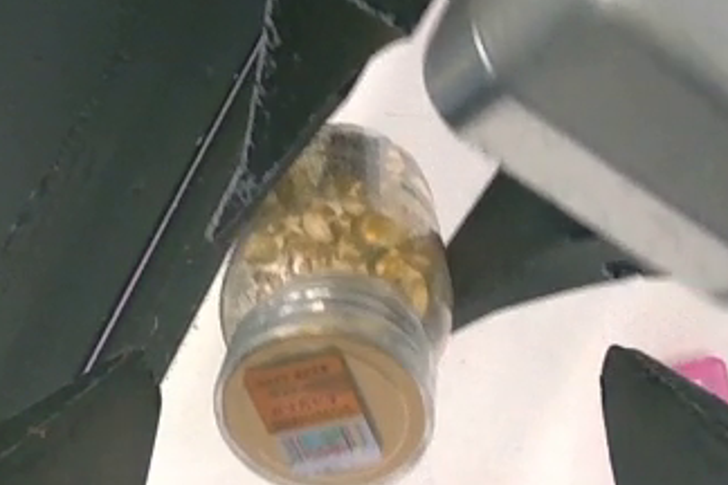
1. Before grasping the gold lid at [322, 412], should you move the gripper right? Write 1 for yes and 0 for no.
0
